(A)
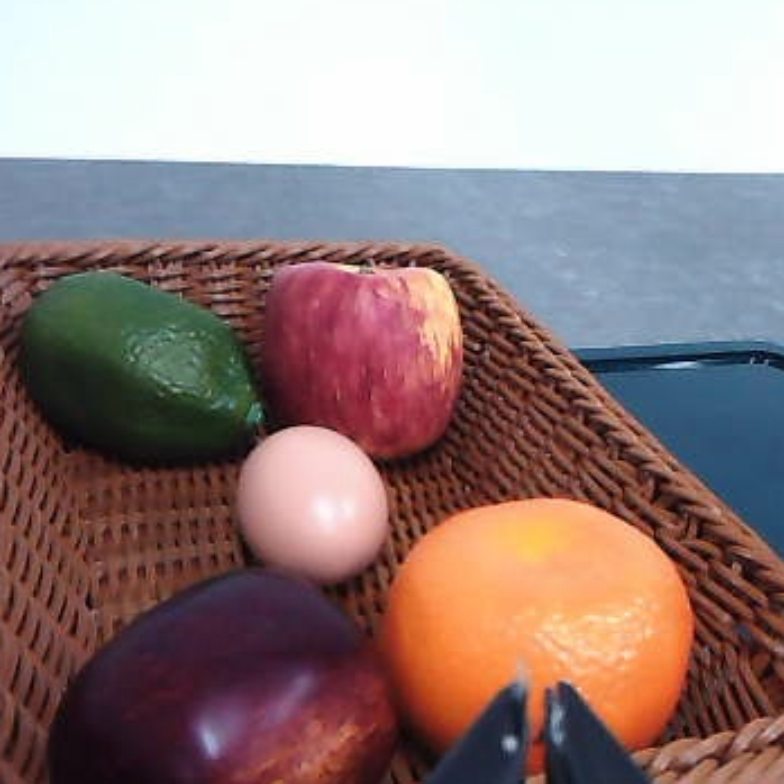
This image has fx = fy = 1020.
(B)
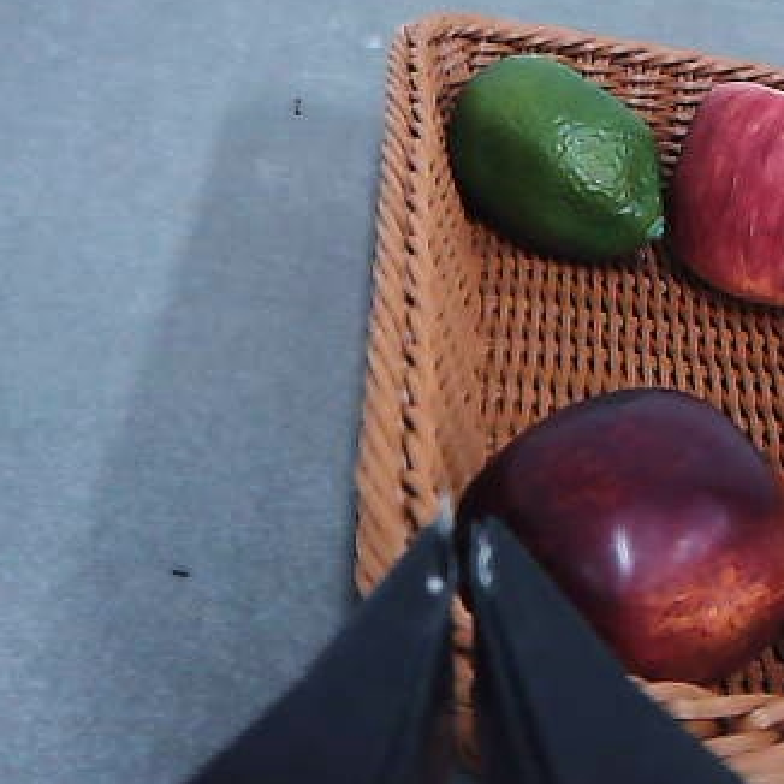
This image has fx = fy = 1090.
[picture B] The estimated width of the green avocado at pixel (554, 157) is fifty-eight millimetres.
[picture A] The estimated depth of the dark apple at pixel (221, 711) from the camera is one hundred ninety-three millimetres.
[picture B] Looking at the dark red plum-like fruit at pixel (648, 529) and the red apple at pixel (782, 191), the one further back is the red apple.
